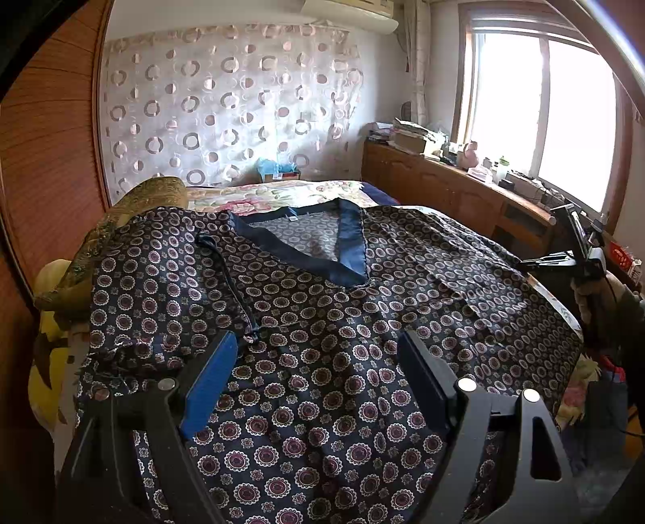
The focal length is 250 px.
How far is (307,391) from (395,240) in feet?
0.945

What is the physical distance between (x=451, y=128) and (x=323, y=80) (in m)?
1.182

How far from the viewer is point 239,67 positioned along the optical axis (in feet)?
4.570

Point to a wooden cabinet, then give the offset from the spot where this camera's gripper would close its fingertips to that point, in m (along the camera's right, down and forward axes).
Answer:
[456, 189], offset (0.966, -0.614, 1.336)

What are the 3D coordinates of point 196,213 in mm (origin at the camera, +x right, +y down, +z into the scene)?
(-177, -88, 334)

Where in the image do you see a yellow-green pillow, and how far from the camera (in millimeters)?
(153, 198), 324 millimeters

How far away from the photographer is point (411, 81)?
1.725 metres

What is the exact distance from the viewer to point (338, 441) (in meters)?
0.140

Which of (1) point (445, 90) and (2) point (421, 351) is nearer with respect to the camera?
(2) point (421, 351)

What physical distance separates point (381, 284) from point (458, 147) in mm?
2057

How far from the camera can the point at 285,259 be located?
1.040 feet

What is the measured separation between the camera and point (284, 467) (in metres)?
0.123

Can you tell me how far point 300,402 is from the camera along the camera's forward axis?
0.541ft

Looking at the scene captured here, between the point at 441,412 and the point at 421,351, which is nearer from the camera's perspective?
the point at 441,412

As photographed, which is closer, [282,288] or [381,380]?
[381,380]

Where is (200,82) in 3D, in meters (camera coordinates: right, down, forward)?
(-0.884, -1.460, 1.348)

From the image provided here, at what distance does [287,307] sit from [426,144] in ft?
6.312

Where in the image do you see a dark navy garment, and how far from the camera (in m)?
[323,322], 0.232 m

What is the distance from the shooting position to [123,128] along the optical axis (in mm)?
1271

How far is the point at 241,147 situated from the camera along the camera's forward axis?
1803mm
